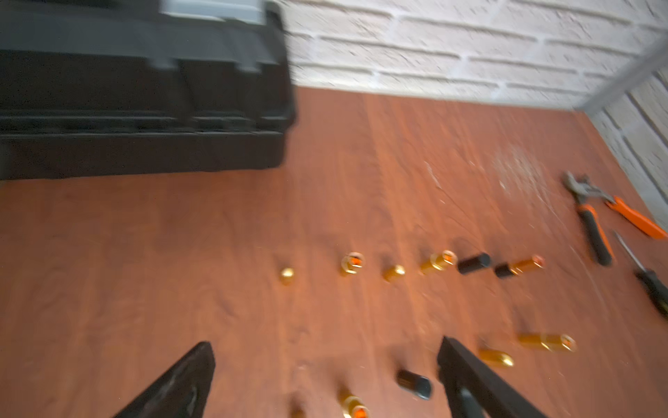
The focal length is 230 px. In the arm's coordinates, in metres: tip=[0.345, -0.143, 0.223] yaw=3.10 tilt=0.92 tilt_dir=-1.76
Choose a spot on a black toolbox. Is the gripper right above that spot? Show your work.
Black toolbox: pixel (133, 90)
Going straight down, the gripper lands at: (295, 337)
Offset right in the picture ≈ -0.180 m
Offset up in the picture ≈ 0.211 m
Picture right, in the arm's axes = (cos(yaw), sin(yaw)) = (cos(3.10), sin(3.10)) = (-0.999, 0.042)
Picture up, in the arm's axes = (-sin(yaw), cos(yaw)) = (-0.042, -0.999)
Move = offset right * picture right + offset up * picture up = -0.180 * (-0.999, 0.042) + 0.211 * (-0.042, -0.999) = (0.171, -0.218) m
Goal = tip + move = (0.345, -0.143) + (0.171, -0.218) = (0.516, -0.361) m
Distance to move = sqrt(0.171^2 + (-0.218)^2) = 0.277 m
Lined up (within 0.02 m)? 0.277 >= 0.02, so no
